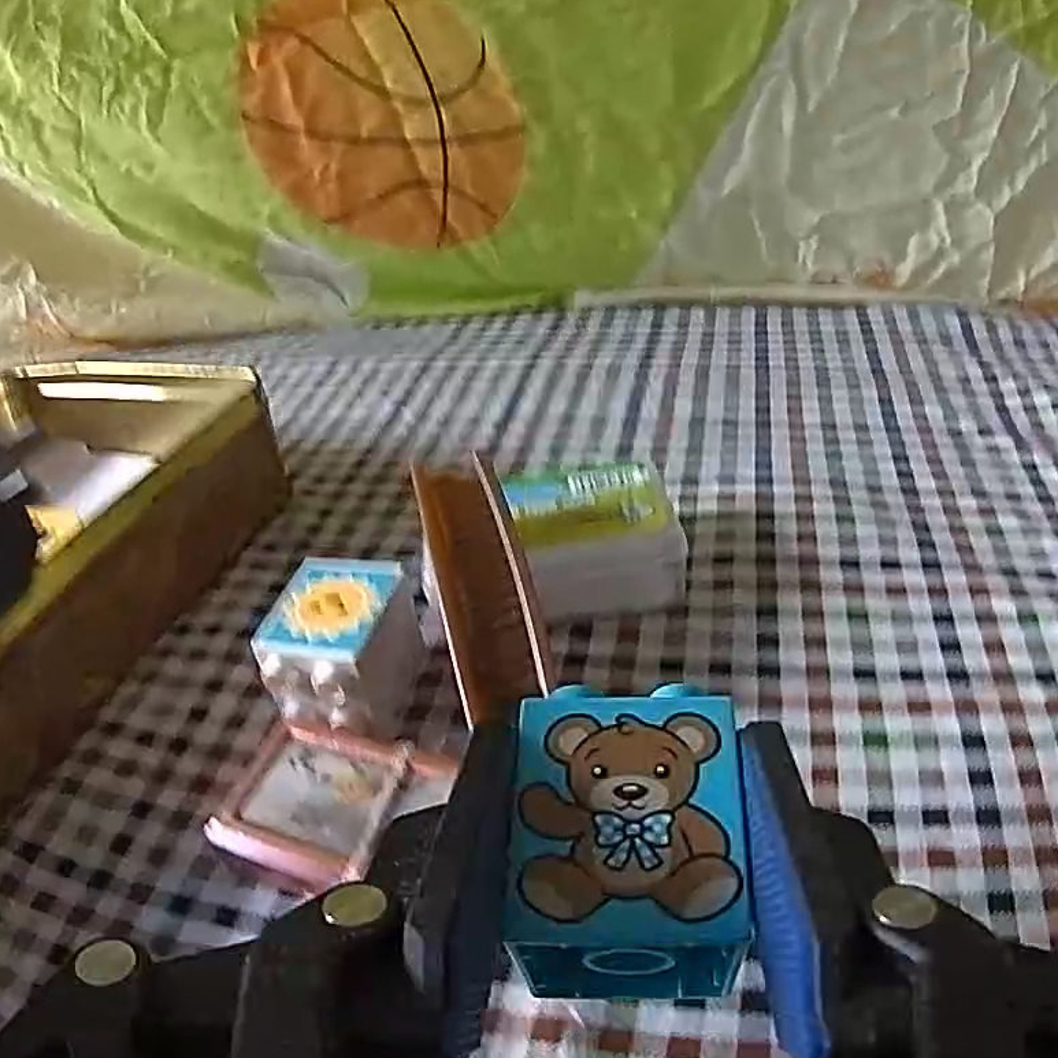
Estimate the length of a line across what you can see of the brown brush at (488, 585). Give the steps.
Real span ≈ 2.5 cm
Endpoints: (436, 598), (529, 575)
Apparent span = √((529 - 436)² + (598 - 575)²) = 96 px
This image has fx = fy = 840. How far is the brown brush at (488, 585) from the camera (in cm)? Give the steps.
Distance from the camera = focal length × real span / apparent span = 840 × 2.5 / 96 = 21.9 cm
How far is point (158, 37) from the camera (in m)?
0.344
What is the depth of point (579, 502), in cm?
25.6
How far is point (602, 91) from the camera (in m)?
0.376
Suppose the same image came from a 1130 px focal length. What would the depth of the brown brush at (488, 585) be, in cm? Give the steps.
Distance from the camera = focal length × real span / apparent span = 1130 × 2.5 / 96 = 29.4 cm
